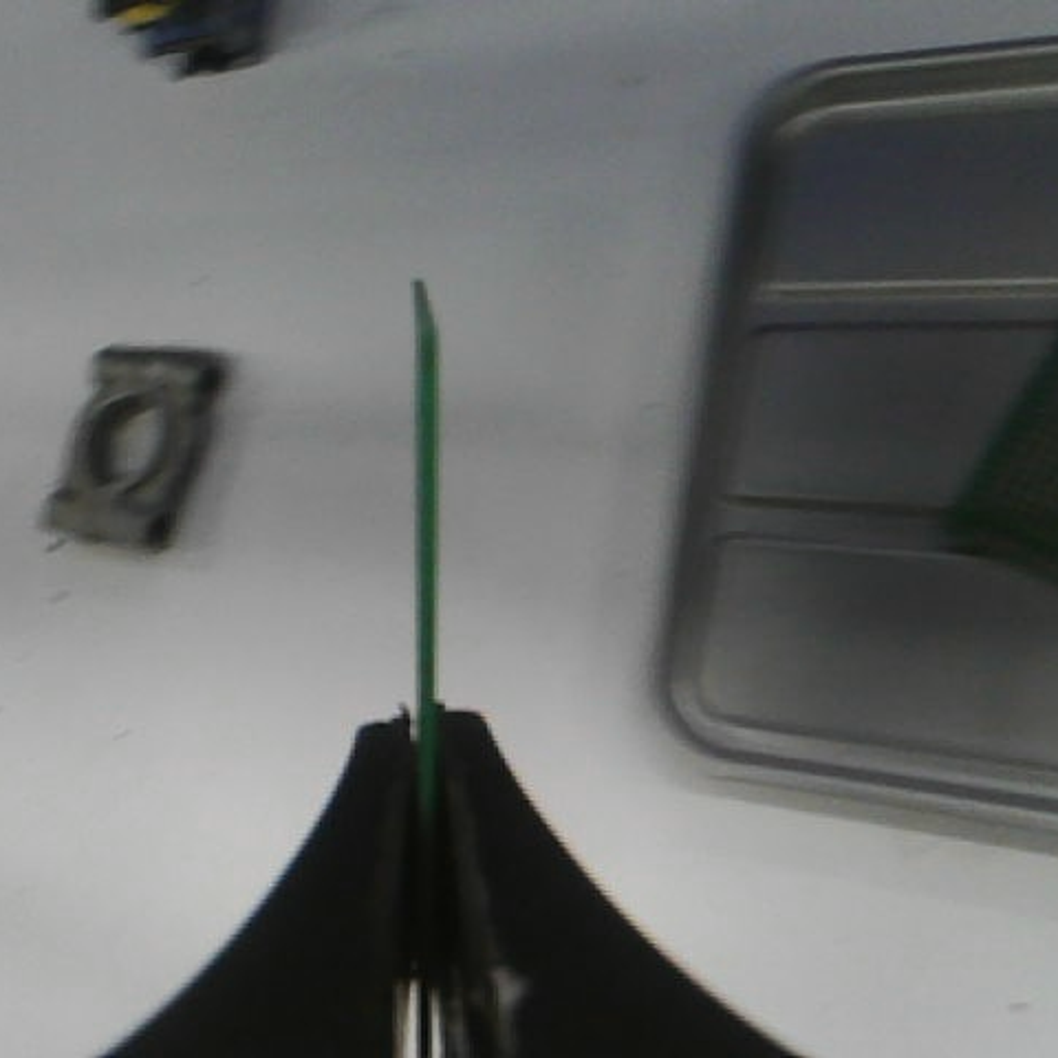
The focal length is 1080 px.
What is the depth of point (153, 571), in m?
0.30
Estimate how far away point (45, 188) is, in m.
0.35
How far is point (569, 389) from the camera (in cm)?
25.5
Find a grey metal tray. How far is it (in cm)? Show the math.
Location: (926, 208)
Endpoints: (890, 58), (890, 792)
Apparent size = 792 - 58 = 734 px
Real size ≈ 15.0 cm
Distance from the camera = focal length × real size / apparent size = 1080 × 15.0 / 734 = 22.1 cm
